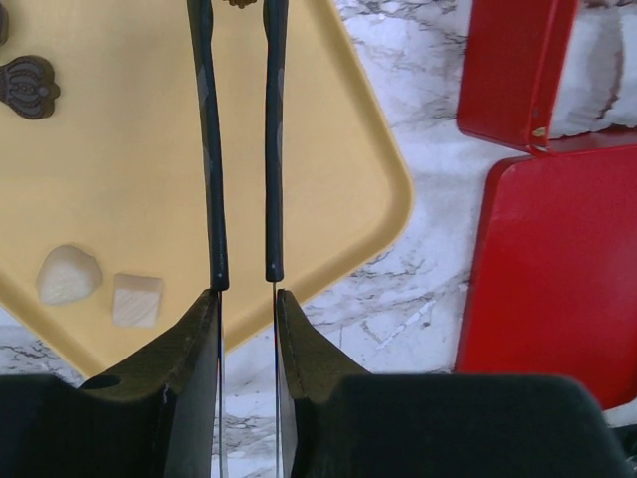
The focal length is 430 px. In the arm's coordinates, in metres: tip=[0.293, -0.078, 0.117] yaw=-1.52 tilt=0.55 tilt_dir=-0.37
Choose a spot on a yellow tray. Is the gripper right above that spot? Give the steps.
Yellow tray: at (9, 186)
Where the gripper would land: (211, 214)
Offset right in the image ~ -0.098 m
Offset up in the image ~ 0.022 m
Image right, in the arm's axes = (cos(yaw), sin(yaw)) = (cos(-1.52), sin(-1.52)) = (0.051, -0.999)
Image up, in the arm's axes = (-sin(yaw), cos(yaw)) = (0.999, 0.051)
Move = offset right * image right + offset up * image up = -0.098 * (0.051, -0.999) + 0.022 * (0.999, 0.051) = (0.017, 0.099) m
New position = tip + move = (0.293, -0.078) + (0.017, 0.099) = (0.310, 0.021) m
Distance to move = sqrt(0.017**2 + 0.099**2) = 0.100 m
Lined up (within 0.02 m)? 0.100 >= 0.02, so no
